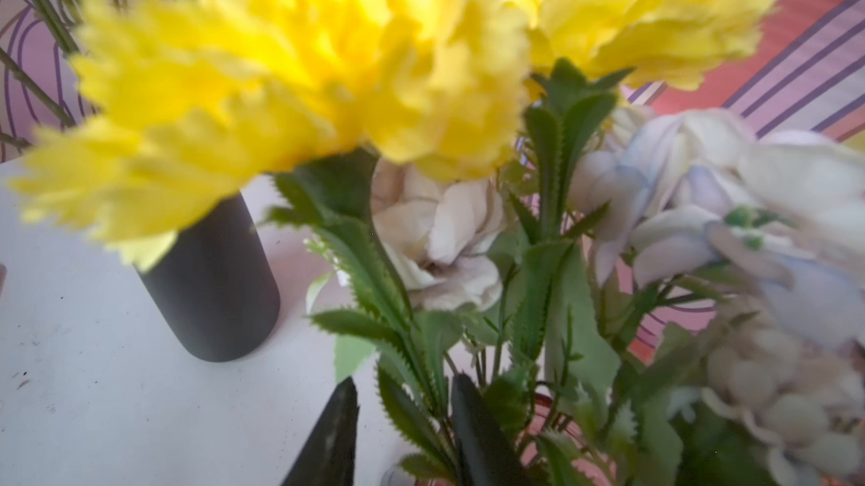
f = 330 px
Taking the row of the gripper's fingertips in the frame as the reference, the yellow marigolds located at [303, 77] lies above it.
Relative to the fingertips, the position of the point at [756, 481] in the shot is lower.
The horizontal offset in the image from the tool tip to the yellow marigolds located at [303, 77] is 17 mm left.
